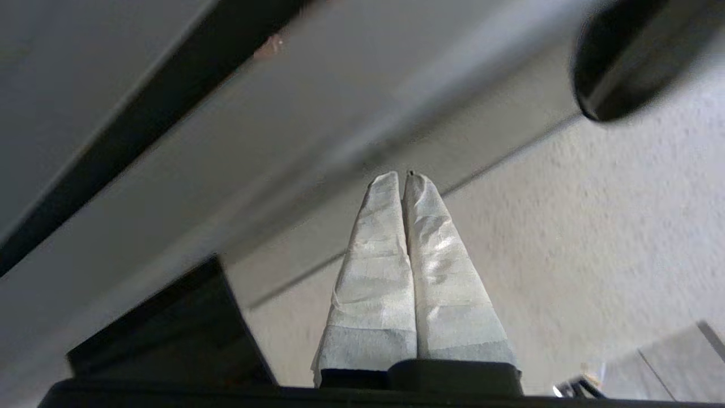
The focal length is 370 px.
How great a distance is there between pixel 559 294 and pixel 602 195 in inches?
3.75

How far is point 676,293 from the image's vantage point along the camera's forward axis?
300mm

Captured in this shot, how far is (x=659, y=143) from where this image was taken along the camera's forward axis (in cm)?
30.3

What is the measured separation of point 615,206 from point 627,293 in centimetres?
7.5

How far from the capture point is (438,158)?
0.356 m

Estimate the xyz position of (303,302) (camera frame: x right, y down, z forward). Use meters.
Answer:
(-0.067, 0.106, 0.399)

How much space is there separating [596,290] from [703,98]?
0.179m

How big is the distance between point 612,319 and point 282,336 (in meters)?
0.326

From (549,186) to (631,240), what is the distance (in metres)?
0.080

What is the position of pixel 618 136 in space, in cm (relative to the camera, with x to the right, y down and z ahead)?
(21.9, -6.0, 31.2)

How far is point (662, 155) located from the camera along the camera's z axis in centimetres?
30.3

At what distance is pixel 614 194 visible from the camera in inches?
12.34

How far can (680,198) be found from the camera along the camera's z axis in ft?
0.981

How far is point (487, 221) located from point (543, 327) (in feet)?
0.355

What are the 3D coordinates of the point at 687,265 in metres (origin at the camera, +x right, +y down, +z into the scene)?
(0.266, 0.049, 0.298)

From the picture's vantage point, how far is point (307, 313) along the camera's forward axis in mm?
398

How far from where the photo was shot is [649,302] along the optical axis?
30.6 centimetres

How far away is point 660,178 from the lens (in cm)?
30.3
